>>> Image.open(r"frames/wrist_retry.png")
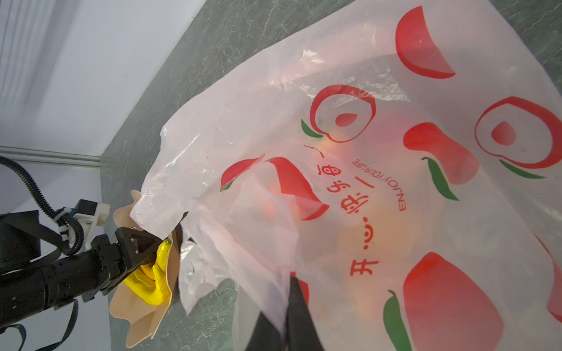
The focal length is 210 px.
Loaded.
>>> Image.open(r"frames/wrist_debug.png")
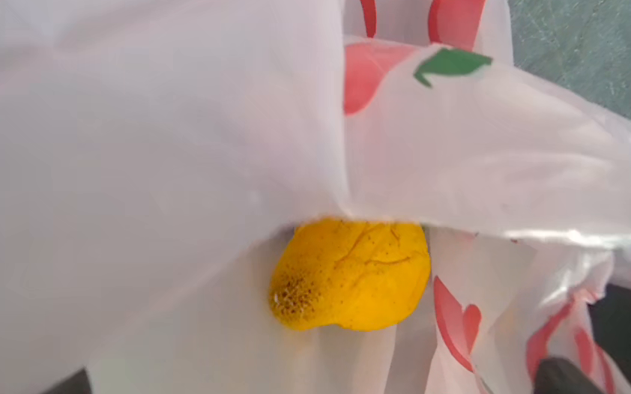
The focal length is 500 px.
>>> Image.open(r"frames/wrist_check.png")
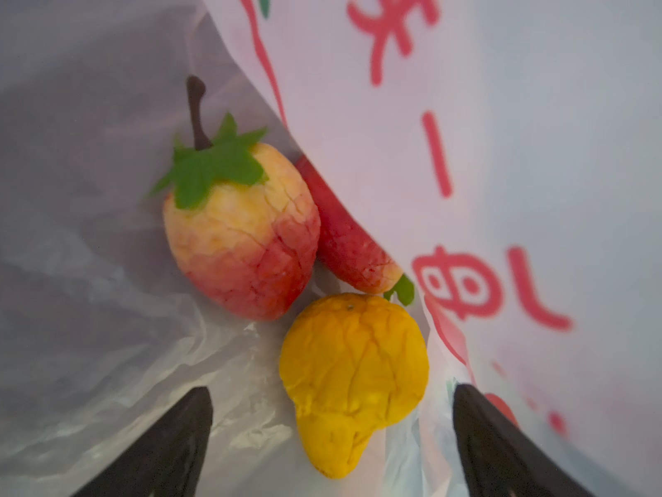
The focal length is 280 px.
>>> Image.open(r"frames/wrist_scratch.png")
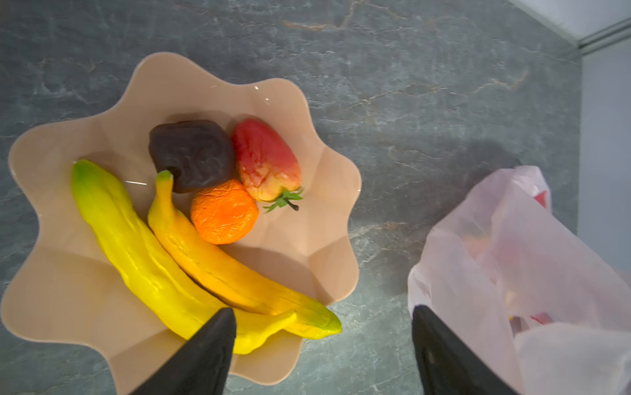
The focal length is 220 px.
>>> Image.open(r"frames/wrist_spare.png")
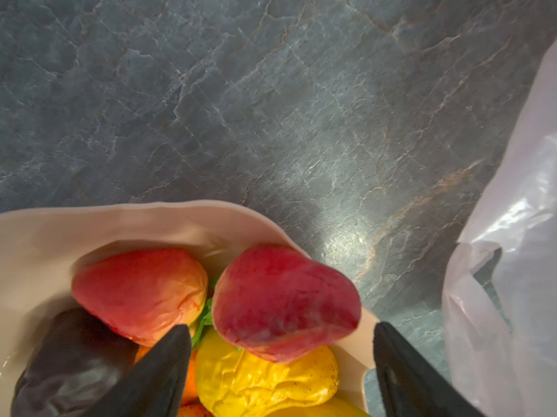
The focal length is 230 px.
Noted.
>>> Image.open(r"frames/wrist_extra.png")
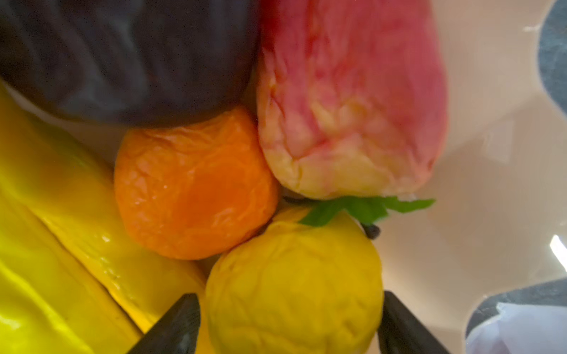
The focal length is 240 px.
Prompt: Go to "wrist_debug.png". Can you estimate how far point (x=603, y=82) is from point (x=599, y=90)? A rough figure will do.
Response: 8 mm

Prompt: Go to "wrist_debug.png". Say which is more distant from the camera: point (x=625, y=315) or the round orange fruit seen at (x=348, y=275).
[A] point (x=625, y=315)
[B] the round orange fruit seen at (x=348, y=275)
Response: B

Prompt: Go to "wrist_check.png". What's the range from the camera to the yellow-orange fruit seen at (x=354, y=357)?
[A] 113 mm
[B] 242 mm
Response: A

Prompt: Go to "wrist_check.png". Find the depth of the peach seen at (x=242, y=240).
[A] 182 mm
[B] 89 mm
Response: B

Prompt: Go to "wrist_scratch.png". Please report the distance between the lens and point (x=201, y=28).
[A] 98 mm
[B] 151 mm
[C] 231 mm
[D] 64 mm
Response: C

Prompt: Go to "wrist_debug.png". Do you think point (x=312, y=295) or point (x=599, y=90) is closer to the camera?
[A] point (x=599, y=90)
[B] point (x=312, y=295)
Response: B

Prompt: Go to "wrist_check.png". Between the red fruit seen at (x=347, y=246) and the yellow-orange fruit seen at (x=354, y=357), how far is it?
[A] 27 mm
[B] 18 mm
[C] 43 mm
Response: C

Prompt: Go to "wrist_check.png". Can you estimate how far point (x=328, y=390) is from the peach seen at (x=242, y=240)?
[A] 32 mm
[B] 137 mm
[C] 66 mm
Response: C

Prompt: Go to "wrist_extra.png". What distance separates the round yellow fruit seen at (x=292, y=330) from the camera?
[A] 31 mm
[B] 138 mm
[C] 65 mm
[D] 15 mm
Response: C

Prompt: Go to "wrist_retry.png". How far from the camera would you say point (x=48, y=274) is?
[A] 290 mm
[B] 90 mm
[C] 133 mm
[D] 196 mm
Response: A

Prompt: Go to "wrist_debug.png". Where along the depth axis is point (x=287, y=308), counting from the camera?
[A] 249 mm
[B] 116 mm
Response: A

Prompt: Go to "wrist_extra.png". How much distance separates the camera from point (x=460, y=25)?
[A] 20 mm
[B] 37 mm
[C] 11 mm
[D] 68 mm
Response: D

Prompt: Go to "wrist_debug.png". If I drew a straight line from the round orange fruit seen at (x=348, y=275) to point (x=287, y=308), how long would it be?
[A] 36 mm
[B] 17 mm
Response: A

